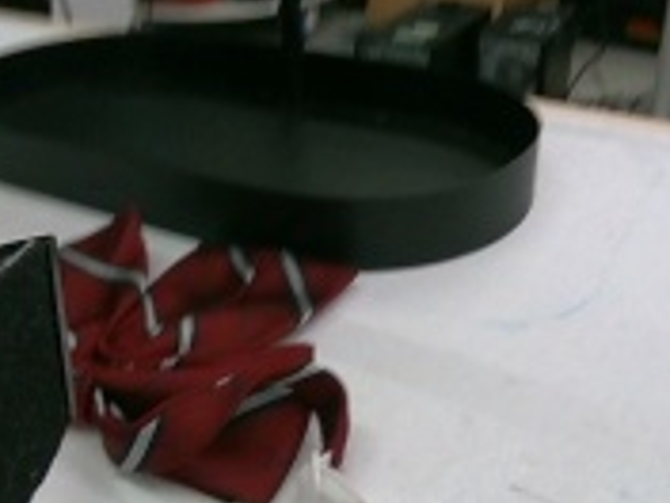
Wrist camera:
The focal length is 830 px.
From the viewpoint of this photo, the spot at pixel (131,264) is 276 millimetres away.
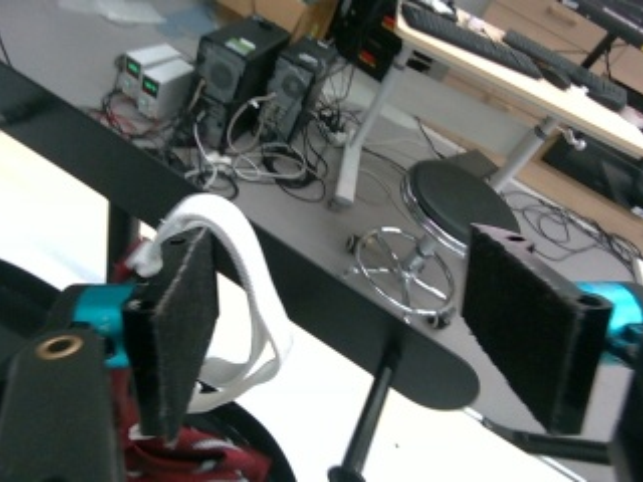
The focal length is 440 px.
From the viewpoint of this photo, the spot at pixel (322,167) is 1721 millimetres away.
